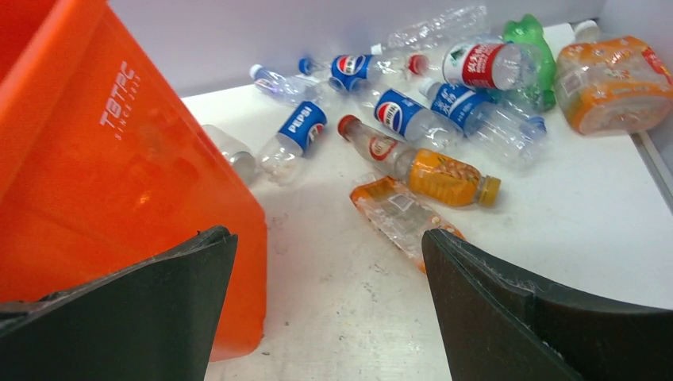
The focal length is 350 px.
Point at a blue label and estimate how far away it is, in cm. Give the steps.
Pixel: (302, 127)
Edges: (291, 114), (317, 135)
Size in the image = sqrt((317 - 291)^2 + (135 - 114)^2) = 33 px
Physical size ≈ 5.6 cm
Distance from the camera = focal length * physical size / size in the image = 350 * 5.6 / 33 = 59.4 cm
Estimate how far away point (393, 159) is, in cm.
48.3
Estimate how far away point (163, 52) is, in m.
0.707
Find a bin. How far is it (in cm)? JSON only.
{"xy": [120, 182], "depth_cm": 25.3}
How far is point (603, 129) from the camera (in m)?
0.472
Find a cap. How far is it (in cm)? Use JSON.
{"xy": [349, 118], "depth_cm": 57.2}
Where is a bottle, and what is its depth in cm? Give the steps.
Pixel: (438, 178)
Edges: (407, 185), (422, 148)
Size in the image = sqrt((422 - 407)^2 + (185 - 148)^2) = 40 px
Physical size ≈ 5.4 cm
Distance from the camera = focal length * physical size / size in the image = 350 * 5.4 / 40 = 47.3 cm
